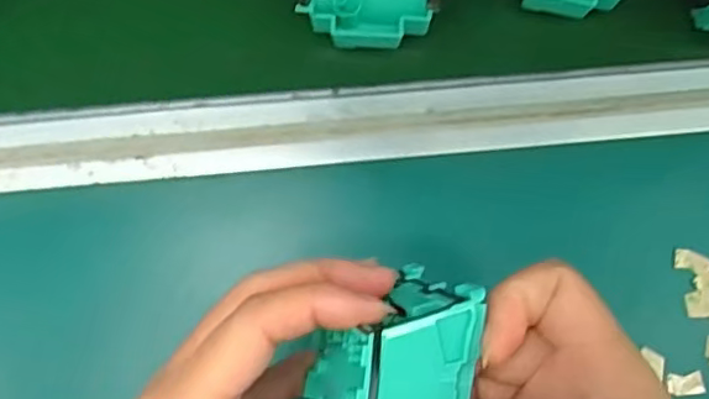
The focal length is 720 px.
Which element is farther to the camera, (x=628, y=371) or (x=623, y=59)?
(x=623, y=59)

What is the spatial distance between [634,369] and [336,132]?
213 millimetres

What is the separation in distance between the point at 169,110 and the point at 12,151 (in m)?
0.08

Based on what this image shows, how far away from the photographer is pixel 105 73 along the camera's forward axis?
42.3 cm

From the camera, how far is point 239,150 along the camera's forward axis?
38.9cm

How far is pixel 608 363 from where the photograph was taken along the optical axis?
218 millimetres

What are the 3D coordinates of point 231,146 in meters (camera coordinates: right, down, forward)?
(-0.065, -0.028, 0.388)

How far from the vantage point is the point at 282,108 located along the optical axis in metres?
0.39

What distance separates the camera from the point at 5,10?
1.376 ft

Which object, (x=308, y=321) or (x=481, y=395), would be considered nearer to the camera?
(x=308, y=321)

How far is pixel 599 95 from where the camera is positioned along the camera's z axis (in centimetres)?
38.9

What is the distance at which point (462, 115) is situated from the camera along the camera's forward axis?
391 millimetres

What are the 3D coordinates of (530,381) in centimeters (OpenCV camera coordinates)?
(6.0, 6.2, 24.5)

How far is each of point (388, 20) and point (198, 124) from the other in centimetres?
11.6

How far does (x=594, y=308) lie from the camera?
0.23 metres

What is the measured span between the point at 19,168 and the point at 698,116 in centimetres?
36.6

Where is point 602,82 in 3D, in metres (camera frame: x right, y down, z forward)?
(0.138, -0.065, 0.393)

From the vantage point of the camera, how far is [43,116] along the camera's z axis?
1.303ft

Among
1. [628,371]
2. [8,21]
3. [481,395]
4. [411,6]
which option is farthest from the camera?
[8,21]

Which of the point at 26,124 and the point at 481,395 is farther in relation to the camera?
the point at 26,124

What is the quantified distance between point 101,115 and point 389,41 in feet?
0.53

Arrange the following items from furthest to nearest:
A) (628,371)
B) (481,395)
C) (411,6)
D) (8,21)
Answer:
(8,21) → (411,6) → (481,395) → (628,371)

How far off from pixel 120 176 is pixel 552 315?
249mm
